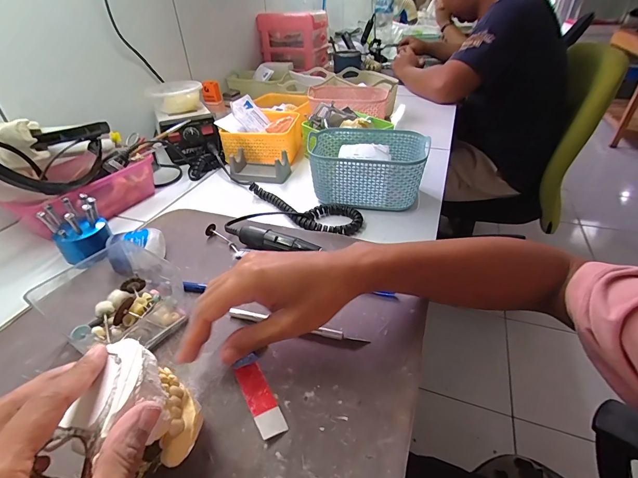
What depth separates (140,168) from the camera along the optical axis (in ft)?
1.710

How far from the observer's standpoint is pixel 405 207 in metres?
0.483

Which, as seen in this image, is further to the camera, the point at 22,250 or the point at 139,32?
the point at 139,32

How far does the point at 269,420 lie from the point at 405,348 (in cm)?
13.4

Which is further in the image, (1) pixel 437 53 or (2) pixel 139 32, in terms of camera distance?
(1) pixel 437 53

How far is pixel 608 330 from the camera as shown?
10.52 inches

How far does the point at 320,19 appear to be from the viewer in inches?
40.38

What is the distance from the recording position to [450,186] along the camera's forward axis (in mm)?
1109

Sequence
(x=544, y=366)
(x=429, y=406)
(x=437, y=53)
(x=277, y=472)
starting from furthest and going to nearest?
(x=437, y=53)
(x=429, y=406)
(x=544, y=366)
(x=277, y=472)

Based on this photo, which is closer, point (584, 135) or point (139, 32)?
point (139, 32)

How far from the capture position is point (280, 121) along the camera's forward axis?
0.630 metres

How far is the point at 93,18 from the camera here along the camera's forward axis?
0.570 meters

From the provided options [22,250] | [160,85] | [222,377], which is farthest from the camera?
[160,85]

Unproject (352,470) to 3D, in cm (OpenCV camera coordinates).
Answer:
(2.3, 15.8, 22.7)

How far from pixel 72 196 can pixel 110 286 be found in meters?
0.150

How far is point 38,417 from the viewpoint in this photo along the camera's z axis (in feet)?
0.502

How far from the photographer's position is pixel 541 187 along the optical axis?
1.119 meters

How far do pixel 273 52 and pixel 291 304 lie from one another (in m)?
0.996

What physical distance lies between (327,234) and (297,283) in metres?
0.188

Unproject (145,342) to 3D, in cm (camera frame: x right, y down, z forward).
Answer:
(-15.9, 9.5, 30.5)

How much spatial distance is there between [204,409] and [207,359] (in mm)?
45

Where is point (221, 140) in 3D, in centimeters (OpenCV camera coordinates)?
(-17.7, -18.0, 60.9)

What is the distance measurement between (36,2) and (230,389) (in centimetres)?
69.1
